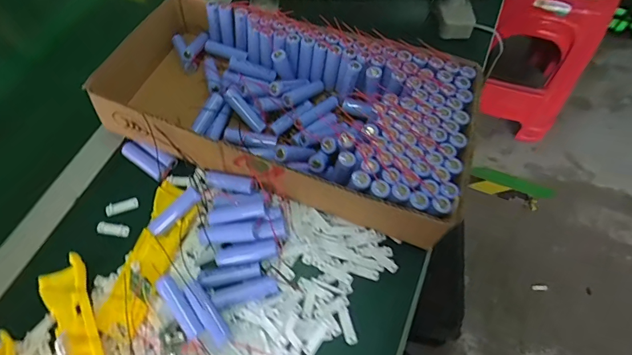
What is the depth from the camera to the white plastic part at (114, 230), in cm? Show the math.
Edge pixels: (96, 227), (129, 232)
Real size parallel to the image plane ≈ 4.0 cm
Size in the image = sqrt((129 - 96)^2 + (232 - 227)^2) = 33 px
Focal length ≈ 410 px
Depth = focal length * real size / size in the image = 410 * 4.0 / 33 = 49.7 cm
